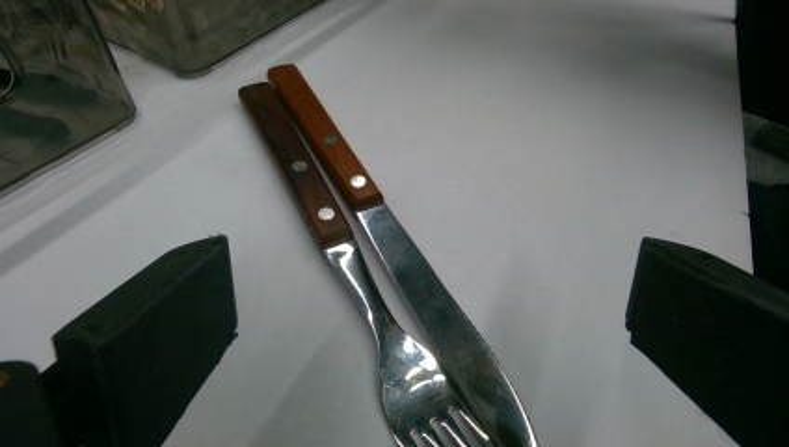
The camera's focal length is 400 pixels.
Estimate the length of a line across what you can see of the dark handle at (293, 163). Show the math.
Real size ≈ 1.3 cm
Edge pixels: (282, 171), (309, 155)
Size in pixels = √((309 - 282)² + (171 - 155)²) = 31 px
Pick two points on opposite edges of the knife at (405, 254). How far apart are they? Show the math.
Real size ≈ 1.4 cm
Edge pixels: (386, 267), (418, 247)
Size in pixels = √((418 - 386)² + (267 - 247)²) = 38 px
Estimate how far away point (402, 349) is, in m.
0.125
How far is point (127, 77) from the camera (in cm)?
19.8
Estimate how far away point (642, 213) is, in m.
0.176
